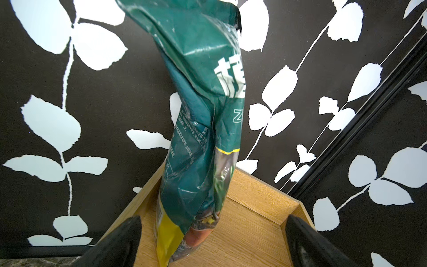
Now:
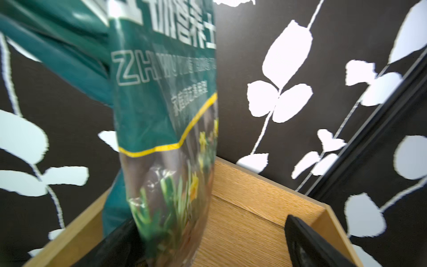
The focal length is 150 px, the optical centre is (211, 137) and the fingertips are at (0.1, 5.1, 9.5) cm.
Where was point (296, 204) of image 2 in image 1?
[278, 200]
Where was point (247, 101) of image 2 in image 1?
[248, 118]
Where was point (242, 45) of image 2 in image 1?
[250, 78]
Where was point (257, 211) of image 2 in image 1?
[248, 205]
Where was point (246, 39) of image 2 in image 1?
[253, 73]
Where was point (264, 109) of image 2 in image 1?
[259, 125]
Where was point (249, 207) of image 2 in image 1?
[242, 201]
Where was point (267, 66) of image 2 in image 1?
[265, 94]
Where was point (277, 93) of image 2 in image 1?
[270, 114]
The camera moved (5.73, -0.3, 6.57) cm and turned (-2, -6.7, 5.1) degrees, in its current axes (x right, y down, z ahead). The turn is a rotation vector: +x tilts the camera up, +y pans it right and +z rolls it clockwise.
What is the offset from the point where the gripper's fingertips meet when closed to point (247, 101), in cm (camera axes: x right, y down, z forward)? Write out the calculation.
In image 1: (248, 118)
Lens distortion: small
Without the rotation = (248, 118) rotated by (2, 6.7, -5.1) degrees = (265, 108)
Parallax in x = 265 − 247 = 18 px
Pixels from centre = 265 − 211 = 54 px
Depth = (focal length × move right − pixels from centre × move ahead) ÷ parallax = (150 × 5.73 − 54 × 6.57) ÷ 18 = (859.5 − 354.78) ÷ 18 = 504.72 ÷ 18 = 28.0 cm
Right of the camera ≈ 6.8 cm
Down from the camera ≈ -6.2 cm
From the fingertips = (right, down, depth) − fingertips = (6.8, -6.2, 28.0) − (0.1, 5.1, 9.5) = (6.7, -11.3, 18.5) cm
Between the fingers? no
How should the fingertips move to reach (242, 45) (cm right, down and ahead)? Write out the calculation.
In image 1: (250, 78)
Lens distortion: small
Without the rotation = (250, 78) rotated by (2, 6.7, -5.1) degrees = (264, 65)
Parallax in x = 264 − 242 = 22 px
Pixels from centre = 264 − 211 = 53 px
Depth = (focal length × move right − pixels from centre × move ahead) ÷ parallax = (150 × 5.73 − 53 × 6.57) ÷ 22 = (859.5 − 348.21) ÷ 22 = 511.29 ÷ 22 = 23.2 cm
Right of the camera ≈ 4.9 cm
Down from the camera ≈ -13.2 cm
From the fingertips = (right, down, depth) − fingertips = (4.9, -13.2, 23.2) − (0.1, 5.1, 9.5) = (4.8, -18.3, 13.7) cm
Between the fingers? no
